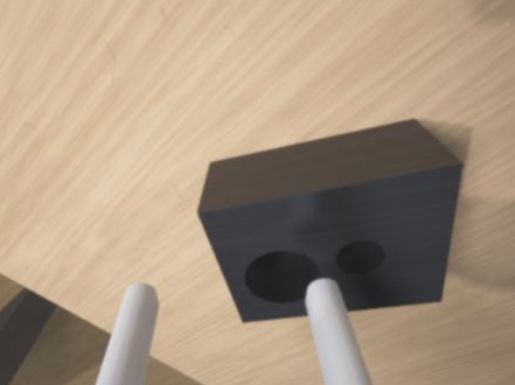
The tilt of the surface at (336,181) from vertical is 1 deg.
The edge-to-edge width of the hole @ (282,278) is 4 centimetres.
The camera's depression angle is 57 deg.
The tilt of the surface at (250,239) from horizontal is 0 deg.
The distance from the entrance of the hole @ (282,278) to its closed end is 4 centimetres.
